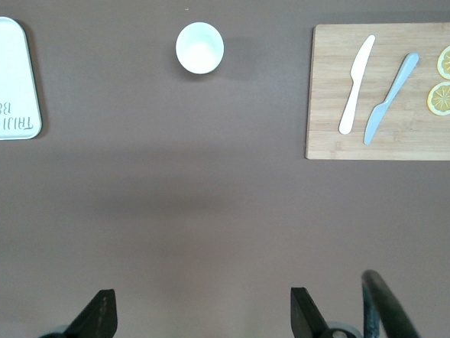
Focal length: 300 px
Query: Euclidean distance, fingertips → the white cup at (199, 46)? Use a full sentence.
Result: The distance separating the white cup at (199, 46) from the fingertips is 0.436 metres.
